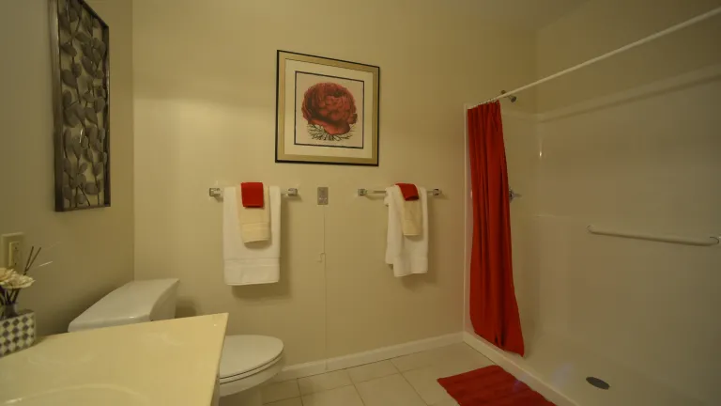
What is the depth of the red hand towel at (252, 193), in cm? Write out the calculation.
Edges: (252, 182), (252, 208)
Physical size ≈ 14.4 cm
Size in the image = 208 − 182 = 26 px
Focal length ≈ 260 px
Distance = focal length × physical size ÷ size in the image = 260 × 14.4 ÷ 26 = 144.0 cm
